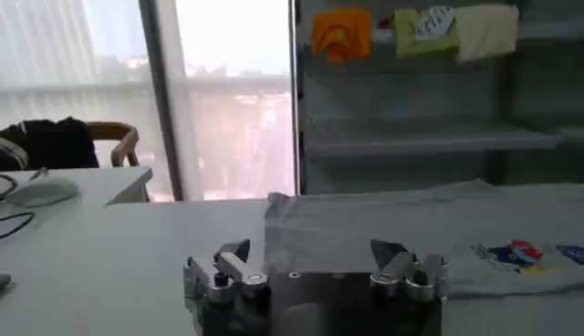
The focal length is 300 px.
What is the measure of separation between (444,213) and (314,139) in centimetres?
71.5

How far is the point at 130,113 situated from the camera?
164.7 cm

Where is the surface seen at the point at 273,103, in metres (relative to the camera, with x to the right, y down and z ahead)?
(-0.102, -0.355, 1.570)

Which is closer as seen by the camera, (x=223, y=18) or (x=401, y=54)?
(x=401, y=54)

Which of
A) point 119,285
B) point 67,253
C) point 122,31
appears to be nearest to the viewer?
point 119,285

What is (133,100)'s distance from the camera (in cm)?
162.4

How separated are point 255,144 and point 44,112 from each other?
1.187 m

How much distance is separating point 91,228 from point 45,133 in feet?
4.076

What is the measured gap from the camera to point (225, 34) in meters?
1.474

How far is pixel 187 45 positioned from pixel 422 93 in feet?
3.812

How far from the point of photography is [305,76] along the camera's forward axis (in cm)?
132.5

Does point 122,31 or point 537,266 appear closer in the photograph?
point 537,266

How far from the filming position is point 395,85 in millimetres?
1346

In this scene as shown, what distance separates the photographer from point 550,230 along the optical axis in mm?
390

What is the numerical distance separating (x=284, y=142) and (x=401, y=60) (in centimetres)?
69.7

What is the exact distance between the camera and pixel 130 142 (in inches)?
50.10

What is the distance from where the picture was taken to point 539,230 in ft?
1.284

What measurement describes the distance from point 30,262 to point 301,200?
367mm

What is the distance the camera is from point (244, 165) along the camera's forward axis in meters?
1.693

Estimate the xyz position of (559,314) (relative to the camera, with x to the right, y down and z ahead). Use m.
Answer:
(0.236, 0.126, 0.265)

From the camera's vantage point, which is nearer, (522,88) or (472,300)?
(472,300)

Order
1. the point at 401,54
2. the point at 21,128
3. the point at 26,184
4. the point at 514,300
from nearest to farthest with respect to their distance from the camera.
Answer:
the point at 514,300
the point at 26,184
the point at 401,54
the point at 21,128

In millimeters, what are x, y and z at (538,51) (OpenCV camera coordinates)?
(940, -459, 1142)
